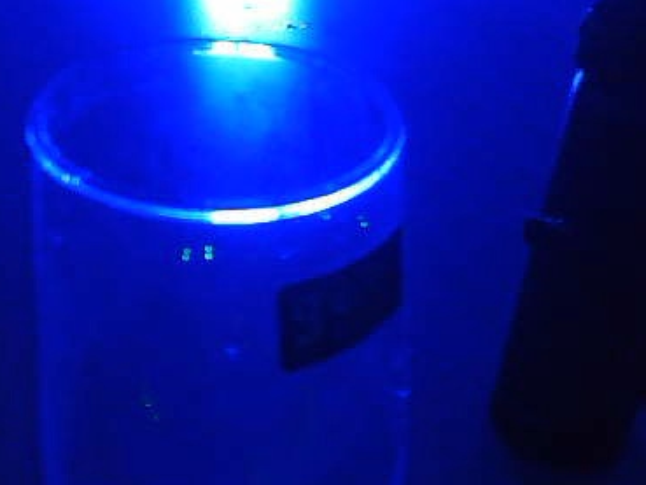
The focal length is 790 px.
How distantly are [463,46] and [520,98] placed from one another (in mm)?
116

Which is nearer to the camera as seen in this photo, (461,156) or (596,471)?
(596,471)

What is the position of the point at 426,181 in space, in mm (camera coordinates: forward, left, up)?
(557, -72, 43)

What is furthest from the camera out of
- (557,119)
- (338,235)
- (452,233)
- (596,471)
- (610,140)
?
(557,119)

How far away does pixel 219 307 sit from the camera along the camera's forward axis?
0.117 meters

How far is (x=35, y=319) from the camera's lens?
435 millimetres

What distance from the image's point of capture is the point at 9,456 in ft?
1.177

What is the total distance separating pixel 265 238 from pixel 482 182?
0.462 m

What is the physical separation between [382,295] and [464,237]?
1.241ft

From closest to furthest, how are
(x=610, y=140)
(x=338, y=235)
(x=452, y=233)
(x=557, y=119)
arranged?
(x=338, y=235), (x=610, y=140), (x=452, y=233), (x=557, y=119)

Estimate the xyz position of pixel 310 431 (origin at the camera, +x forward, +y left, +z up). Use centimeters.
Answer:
(13.5, 0.2, -3.3)

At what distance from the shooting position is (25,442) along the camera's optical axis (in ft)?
1.197

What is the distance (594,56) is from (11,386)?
0.305 m

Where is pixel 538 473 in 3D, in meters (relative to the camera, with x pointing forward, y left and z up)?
(0.348, -0.097, -0.104)

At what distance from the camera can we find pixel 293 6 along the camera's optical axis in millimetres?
830

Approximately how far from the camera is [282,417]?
13.1 cm

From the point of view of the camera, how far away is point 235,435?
132mm

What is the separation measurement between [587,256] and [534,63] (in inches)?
18.99

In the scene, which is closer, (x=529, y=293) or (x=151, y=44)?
(x=529, y=293)

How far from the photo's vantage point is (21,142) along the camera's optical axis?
59.4 centimetres

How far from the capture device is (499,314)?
0.440m

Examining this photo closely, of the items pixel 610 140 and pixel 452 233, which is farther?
pixel 452 233

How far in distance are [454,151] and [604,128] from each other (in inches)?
13.02
